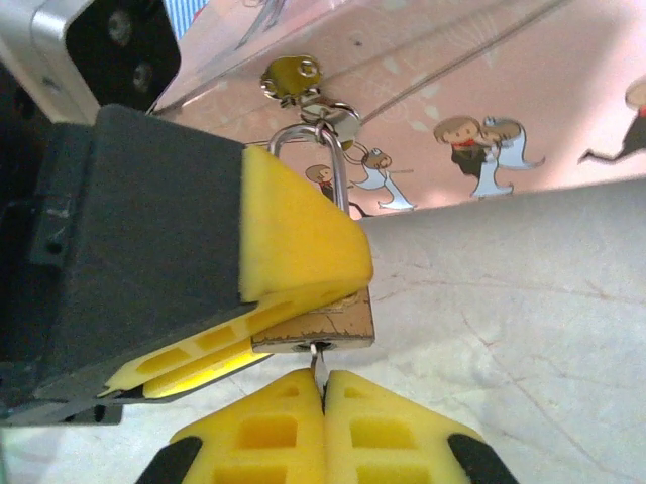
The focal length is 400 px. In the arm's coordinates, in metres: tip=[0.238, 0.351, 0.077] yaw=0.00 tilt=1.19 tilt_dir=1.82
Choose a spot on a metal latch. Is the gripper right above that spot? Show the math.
Metal latch: pixel (295, 75)
Spot straight below the gripper: (324, 392)
Offset right in the picture ≈ 0.010 m (measured in the arm's xy plane; from this camera angle, the point appears left of the landing spot)
Offset up in the picture ≈ 0.086 m
Picture right, in the arm's axes = (cos(yaw), sin(yaw)) = (cos(0.00), sin(0.00)) = (1.000, 0.000)
Picture up, in the arm's axes = (-sin(yaw), cos(yaw)) = (0.000, 1.000)
Move = offset right * picture right + offset up * picture up = 0.010 * (1.000, 0.000) + 0.086 * (0.000, 1.000) = (0.010, 0.086) m
Goal = tip + move = (0.238, 0.351) + (0.010, 0.086) = (0.248, 0.437) m
Distance to move = sqrt(0.010^2 + 0.086^2) = 0.087 m
Lined up (within 0.02 m)? 0.087 >= 0.02, so no
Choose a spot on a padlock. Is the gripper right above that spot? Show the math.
Padlock: pixel (328, 323)
Spot straight below the gripper: (324, 392)
Offset right in the picture ≈ 0.006 m
Offset up in the picture ≈ 0.013 m
Picture right, in the arm's axes = (cos(yaw), sin(yaw)) = (cos(0.00), sin(0.00)) = (1.000, 0.000)
Picture up, in the arm's axes = (-sin(yaw), cos(yaw)) = (0.000, 1.000)
Move = offset right * picture right + offset up * picture up = 0.006 * (1.000, 0.000) + 0.013 * (0.000, 1.000) = (0.006, 0.013) m
Goal = tip + move = (0.238, 0.351) + (0.006, 0.013) = (0.244, 0.364) m
Distance to move = sqrt(0.006^2 + 0.013^2) = 0.014 m
Lined up (within 0.02 m)? 0.014 < 0.02, so yes
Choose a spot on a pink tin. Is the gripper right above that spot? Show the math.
Pink tin: pixel (525, 81)
Spot straight below the gripper: (324, 392)
Offset right in the picture ≈ 0.066 m
Offset up in the picture ≈ 0.070 m
Picture right, in the arm's axes = (cos(yaw), sin(yaw)) = (cos(0.00), sin(0.00)) = (1.000, 0.000)
Picture up, in the arm's axes = (-sin(yaw), cos(yaw)) = (0.000, 1.000)
Move = offset right * picture right + offset up * picture up = 0.066 * (1.000, 0.000) + 0.070 * (0.000, 1.000) = (0.066, 0.070) m
Goal = tip + move = (0.238, 0.351) + (0.066, 0.070) = (0.304, 0.421) m
Distance to move = sqrt(0.066^2 + 0.070^2) = 0.096 m
Lined up (within 0.02 m)? 0.096 >= 0.02, so no
